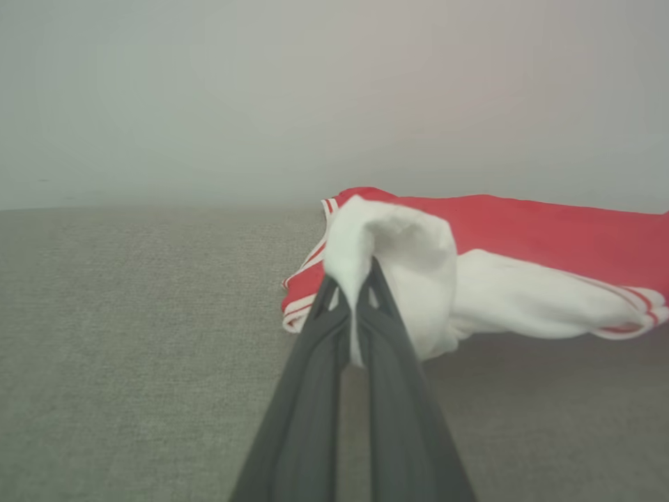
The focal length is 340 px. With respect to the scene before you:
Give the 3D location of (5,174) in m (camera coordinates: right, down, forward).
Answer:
(-0.454, -0.105, 0.491)

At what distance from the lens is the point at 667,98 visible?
417mm

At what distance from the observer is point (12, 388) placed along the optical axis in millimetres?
186

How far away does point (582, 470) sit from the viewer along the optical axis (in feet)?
0.500

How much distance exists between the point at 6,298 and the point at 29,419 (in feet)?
0.347

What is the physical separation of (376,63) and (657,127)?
1.439 feet

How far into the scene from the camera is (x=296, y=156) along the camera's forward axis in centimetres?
47.1

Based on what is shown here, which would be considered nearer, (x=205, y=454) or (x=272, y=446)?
(x=272, y=446)

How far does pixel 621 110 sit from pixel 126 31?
0.638 metres

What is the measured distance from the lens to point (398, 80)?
408mm

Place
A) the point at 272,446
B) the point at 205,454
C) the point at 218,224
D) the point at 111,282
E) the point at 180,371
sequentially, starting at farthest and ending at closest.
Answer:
the point at 218,224, the point at 111,282, the point at 180,371, the point at 205,454, the point at 272,446

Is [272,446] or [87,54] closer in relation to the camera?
[272,446]

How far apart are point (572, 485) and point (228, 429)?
0.543ft

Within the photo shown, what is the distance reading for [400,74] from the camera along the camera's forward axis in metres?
0.403

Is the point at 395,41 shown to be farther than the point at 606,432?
Yes

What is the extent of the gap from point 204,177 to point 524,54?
1.474ft

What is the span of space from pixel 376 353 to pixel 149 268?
9.46 inches

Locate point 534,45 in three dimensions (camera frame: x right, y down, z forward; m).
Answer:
(0.244, -0.252, 0.380)

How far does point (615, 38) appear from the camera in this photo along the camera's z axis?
372mm

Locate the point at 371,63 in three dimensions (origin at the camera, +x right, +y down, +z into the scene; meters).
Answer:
(0.044, -0.224, 0.396)

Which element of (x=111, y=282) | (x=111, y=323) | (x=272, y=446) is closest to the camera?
(x=272, y=446)

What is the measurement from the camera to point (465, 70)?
399mm

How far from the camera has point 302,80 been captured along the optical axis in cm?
40.9
